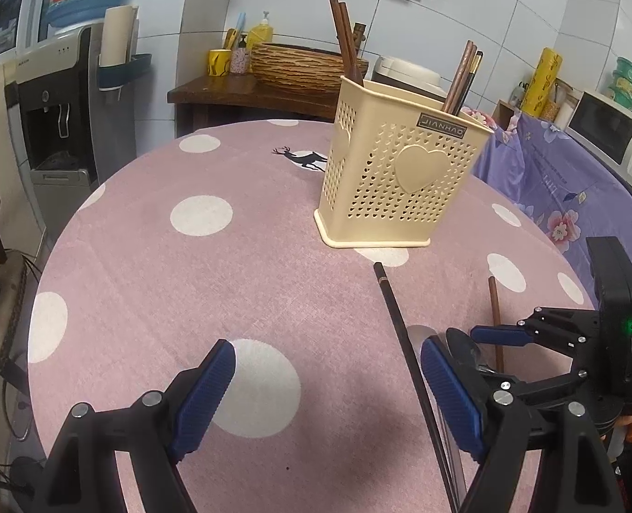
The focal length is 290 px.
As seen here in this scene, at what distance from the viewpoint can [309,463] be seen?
0.135m

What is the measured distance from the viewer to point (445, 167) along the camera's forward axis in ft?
0.765

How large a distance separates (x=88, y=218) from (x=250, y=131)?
32.0 centimetres

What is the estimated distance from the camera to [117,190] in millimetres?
285

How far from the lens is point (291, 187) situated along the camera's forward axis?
346mm

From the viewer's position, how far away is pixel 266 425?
149mm

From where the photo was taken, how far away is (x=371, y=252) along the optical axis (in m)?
0.285

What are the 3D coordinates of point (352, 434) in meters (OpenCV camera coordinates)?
(0.022, 0.112, 0.153)

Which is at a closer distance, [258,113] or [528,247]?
[528,247]

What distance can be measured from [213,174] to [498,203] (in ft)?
1.681

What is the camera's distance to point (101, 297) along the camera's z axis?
0.602 ft

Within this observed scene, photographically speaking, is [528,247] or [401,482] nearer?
[401,482]

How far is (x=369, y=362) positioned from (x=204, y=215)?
214 millimetres

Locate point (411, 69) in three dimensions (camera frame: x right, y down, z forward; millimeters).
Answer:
(242, -494, 594)

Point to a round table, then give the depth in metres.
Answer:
[142,250], 0.229 metres

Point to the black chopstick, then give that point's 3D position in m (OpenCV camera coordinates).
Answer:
(401, 338), at (0.068, 0.065, 0.212)

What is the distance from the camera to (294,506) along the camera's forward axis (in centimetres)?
11.4

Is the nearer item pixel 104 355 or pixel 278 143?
pixel 104 355

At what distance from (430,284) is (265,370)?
18.1 centimetres
